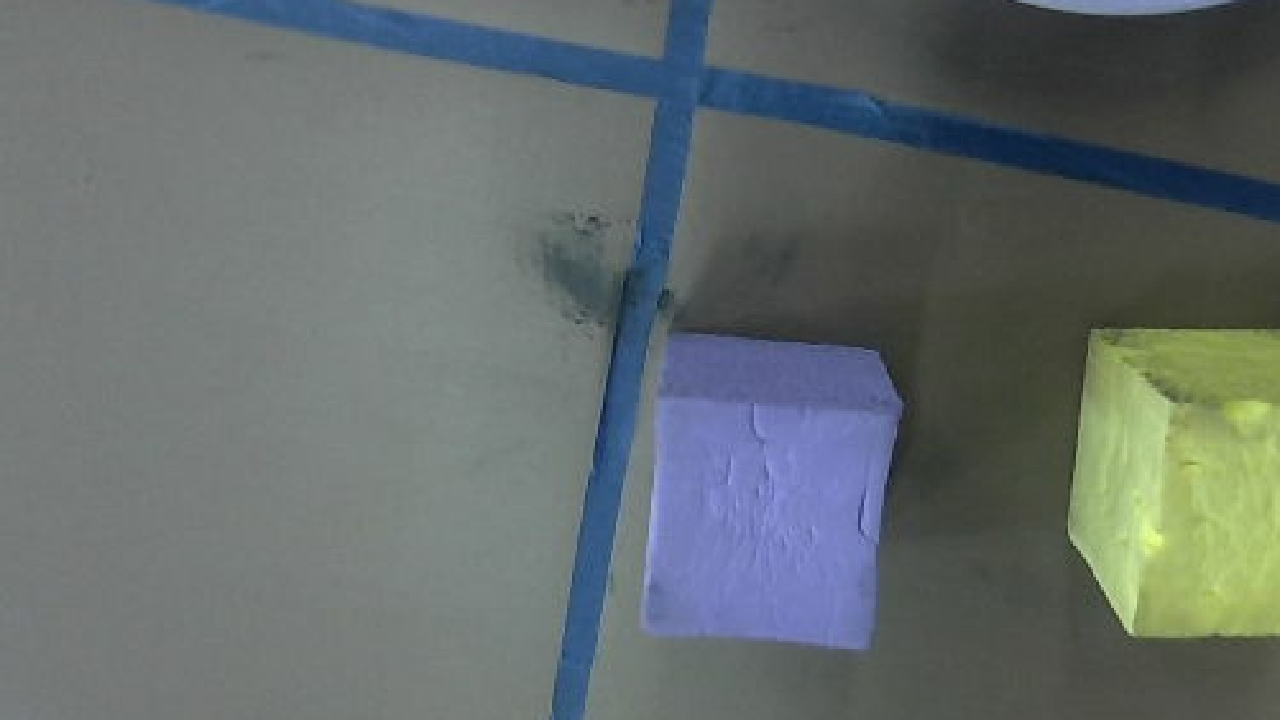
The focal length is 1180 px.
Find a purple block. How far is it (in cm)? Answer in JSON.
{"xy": [775, 435], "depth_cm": 27.2}
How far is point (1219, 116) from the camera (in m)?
0.308
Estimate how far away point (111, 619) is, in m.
0.348
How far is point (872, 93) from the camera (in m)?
0.305
